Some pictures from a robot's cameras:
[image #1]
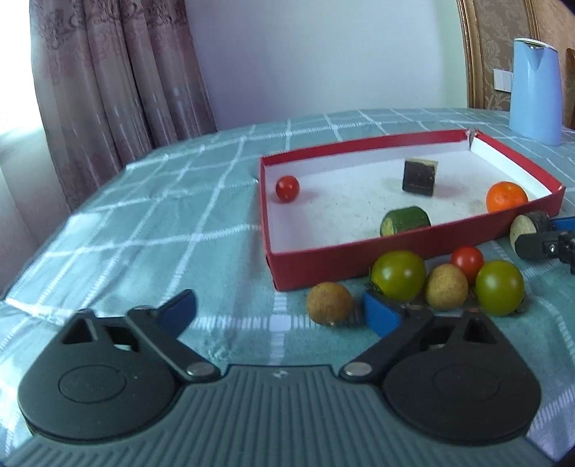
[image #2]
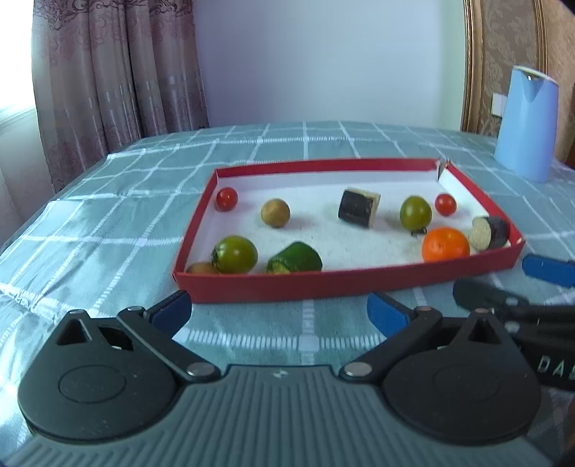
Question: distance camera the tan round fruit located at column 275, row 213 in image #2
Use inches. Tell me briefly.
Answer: 10.4 in, roughly.

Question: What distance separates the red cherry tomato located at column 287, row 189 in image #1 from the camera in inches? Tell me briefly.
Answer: 11.0 in, roughly.

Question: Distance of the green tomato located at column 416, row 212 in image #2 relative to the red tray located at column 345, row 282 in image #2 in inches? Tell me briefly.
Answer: Looks like 4.9 in.

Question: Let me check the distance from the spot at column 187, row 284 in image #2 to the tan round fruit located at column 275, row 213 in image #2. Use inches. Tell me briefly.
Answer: roughly 4.6 in

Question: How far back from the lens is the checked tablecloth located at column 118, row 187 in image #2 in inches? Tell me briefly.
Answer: 15.9 in from the camera.

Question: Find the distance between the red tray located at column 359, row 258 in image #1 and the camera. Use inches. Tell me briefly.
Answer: Around 6.7 in.

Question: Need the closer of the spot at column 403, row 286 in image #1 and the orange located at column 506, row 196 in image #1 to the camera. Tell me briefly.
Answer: The spot at column 403, row 286 in image #1 is nearer.

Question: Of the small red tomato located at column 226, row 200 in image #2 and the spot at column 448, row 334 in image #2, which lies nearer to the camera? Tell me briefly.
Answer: That's the spot at column 448, row 334 in image #2.

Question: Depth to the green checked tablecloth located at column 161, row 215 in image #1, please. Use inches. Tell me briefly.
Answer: Close to 12.7 in.

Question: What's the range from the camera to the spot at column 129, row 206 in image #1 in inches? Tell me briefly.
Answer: Roughly 14.7 in from the viewpoint.

